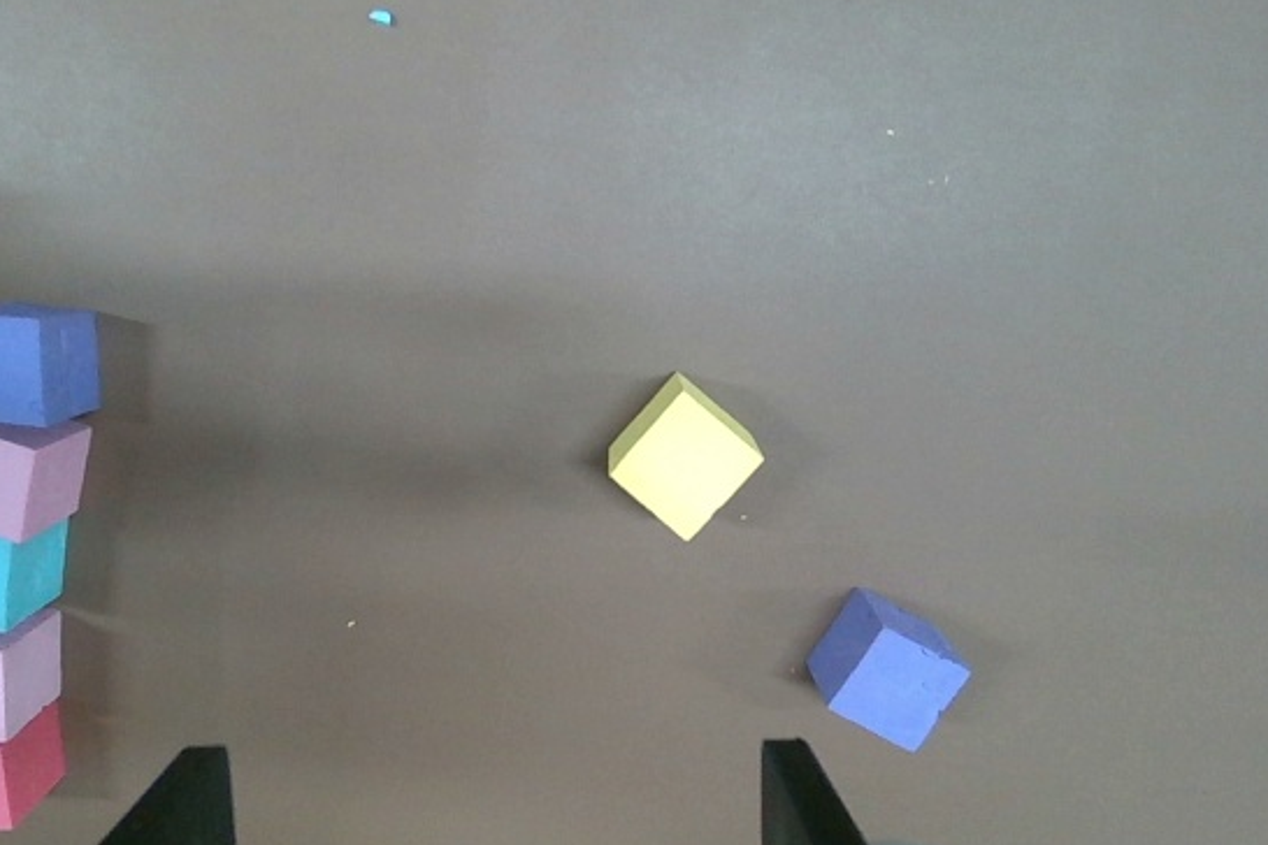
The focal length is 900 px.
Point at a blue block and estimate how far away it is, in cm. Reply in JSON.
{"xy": [19, 358], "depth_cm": 49.5}
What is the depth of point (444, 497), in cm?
55.9
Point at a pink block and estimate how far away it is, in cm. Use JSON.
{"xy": [8, 481], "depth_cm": 51.1}
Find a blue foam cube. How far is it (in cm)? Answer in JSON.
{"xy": [885, 667], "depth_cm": 50.3}
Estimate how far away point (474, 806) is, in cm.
60.9
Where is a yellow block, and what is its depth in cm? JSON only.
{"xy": [683, 456], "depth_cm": 48.3}
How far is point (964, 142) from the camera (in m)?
0.493
